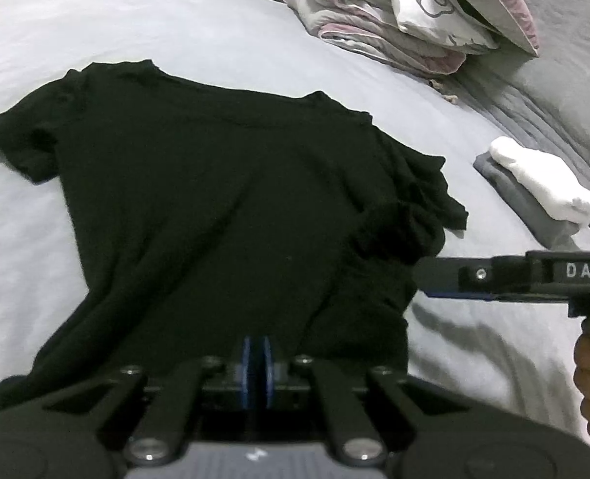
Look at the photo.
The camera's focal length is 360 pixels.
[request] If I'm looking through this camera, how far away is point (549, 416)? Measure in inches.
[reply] 8.5
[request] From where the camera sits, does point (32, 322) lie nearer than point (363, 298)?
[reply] yes
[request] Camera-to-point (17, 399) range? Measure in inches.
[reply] 4.0
